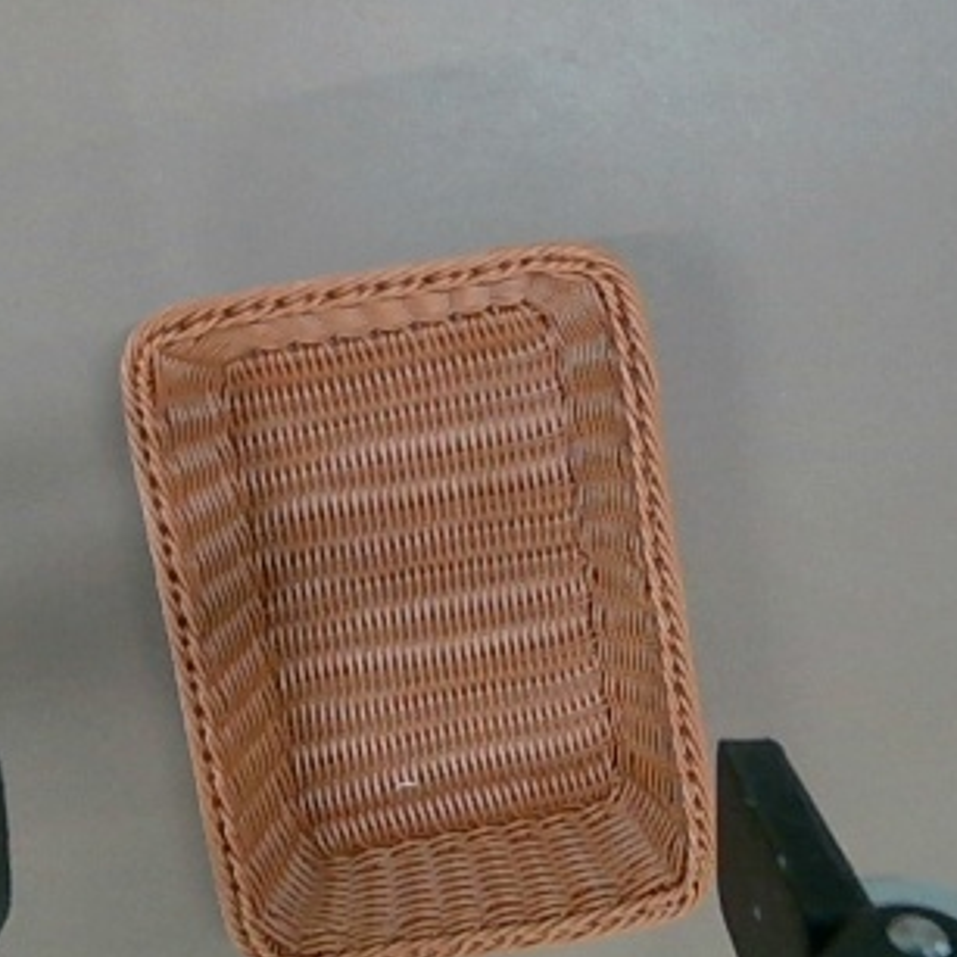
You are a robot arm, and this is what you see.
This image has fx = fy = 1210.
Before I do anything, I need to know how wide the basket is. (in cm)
24.2 centimeters.
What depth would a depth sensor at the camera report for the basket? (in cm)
61.9 centimeters.
